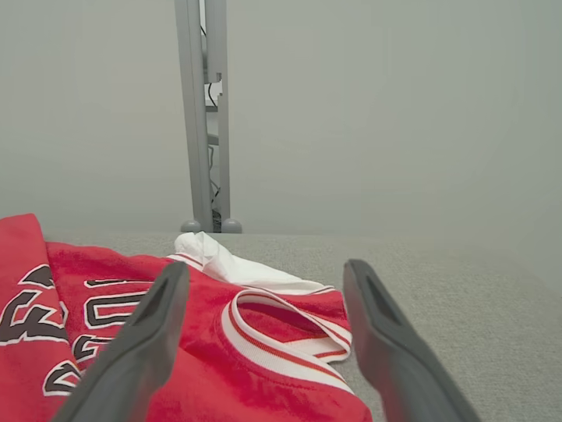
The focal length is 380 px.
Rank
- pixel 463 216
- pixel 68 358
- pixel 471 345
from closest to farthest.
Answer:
1. pixel 68 358
2. pixel 471 345
3. pixel 463 216

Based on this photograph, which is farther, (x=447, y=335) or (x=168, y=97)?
(x=168, y=97)

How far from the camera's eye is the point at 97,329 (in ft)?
0.81

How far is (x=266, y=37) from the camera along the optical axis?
1.982 feet

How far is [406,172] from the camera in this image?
0.70 m

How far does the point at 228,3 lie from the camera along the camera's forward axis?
0.58 meters

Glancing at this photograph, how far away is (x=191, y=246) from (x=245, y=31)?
39.5 centimetres

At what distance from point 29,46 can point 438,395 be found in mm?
719

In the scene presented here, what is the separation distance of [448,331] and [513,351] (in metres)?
0.04

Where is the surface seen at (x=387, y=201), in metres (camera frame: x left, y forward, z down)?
(-0.195, 0.725, -0.017)

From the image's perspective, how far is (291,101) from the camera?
0.64 m

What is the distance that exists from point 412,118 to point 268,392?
577 millimetres

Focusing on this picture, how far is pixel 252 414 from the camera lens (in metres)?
0.18

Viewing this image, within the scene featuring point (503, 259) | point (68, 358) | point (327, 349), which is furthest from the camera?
point (503, 259)

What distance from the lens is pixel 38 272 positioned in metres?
0.28

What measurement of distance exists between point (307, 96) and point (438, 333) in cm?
45.7

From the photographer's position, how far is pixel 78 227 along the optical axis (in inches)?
27.70

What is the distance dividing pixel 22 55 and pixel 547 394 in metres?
0.75

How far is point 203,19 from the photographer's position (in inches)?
23.37

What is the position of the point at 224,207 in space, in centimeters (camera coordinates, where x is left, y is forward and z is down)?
(10.8, 72.3, -0.7)

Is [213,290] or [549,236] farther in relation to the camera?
[549,236]

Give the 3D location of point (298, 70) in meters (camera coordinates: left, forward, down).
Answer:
(-0.026, 0.625, -0.220)

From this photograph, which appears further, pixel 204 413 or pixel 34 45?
pixel 34 45
